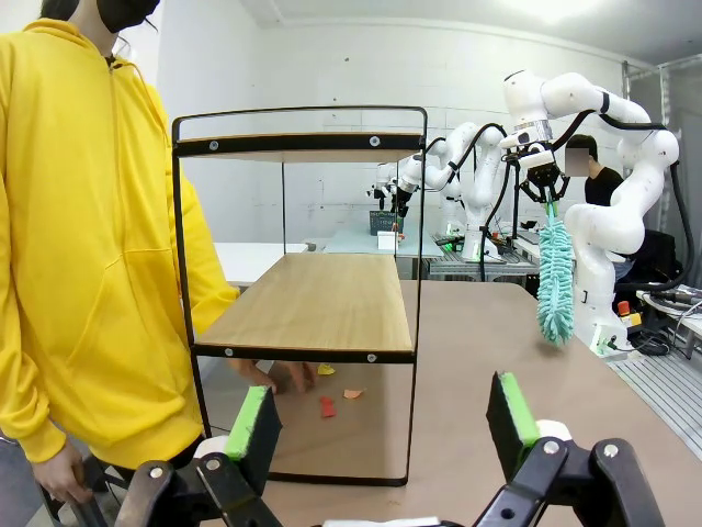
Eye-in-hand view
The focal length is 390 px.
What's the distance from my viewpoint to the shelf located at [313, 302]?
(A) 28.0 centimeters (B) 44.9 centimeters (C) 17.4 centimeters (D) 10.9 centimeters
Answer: (B) 44.9 centimeters
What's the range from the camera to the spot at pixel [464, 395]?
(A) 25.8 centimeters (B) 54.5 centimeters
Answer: (B) 54.5 centimeters
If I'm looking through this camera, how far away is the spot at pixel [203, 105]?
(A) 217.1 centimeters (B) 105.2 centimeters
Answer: (A) 217.1 centimeters
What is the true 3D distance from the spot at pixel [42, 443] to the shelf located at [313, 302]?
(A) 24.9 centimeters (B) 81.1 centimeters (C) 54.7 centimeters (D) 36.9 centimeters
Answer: (D) 36.9 centimeters
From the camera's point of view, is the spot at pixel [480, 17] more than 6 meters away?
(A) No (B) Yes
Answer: (A) No
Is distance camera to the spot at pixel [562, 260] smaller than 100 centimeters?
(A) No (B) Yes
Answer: (B) Yes
